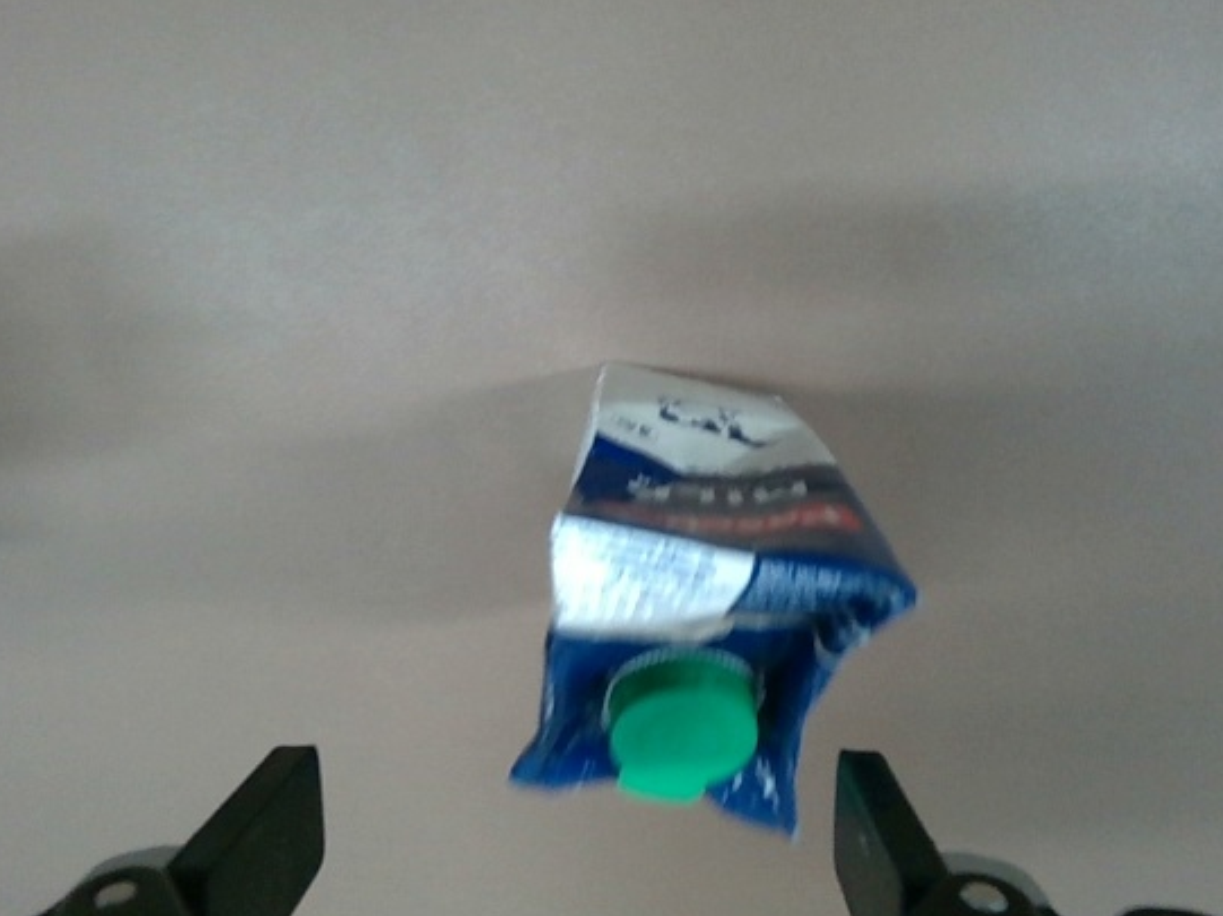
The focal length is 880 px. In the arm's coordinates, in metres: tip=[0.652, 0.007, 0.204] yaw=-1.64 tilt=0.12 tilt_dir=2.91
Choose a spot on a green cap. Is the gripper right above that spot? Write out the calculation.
Green cap: at (679, 704)
Spot straight below the gripper: (584, 763)
Offset right in the picture ≈ 0.019 m
Offset up in the picture ≈ 0.018 m
Picture right, in the arm's axes = (cos(yaw), sin(yaw)) = (cos(-1.64), sin(-1.64)) = (-0.069, -0.998)
Picture up, in the arm's axes = (-sin(yaw), cos(yaw)) = (0.998, -0.069)
Move = offset right * picture right + offset up * picture up = 0.019 * (-0.069, -0.998) + 0.018 * (0.998, -0.069) = (0.017, -0.020) m
New position = tip + move = (0.652, 0.007) + (0.017, -0.020) = (0.669, -0.013) m
Distance to move = sqrt(0.017^2 + (-0.020)^2) = 0.026 m
Lined up (within 0.02 m)? 0.026 >= 0.02, so no
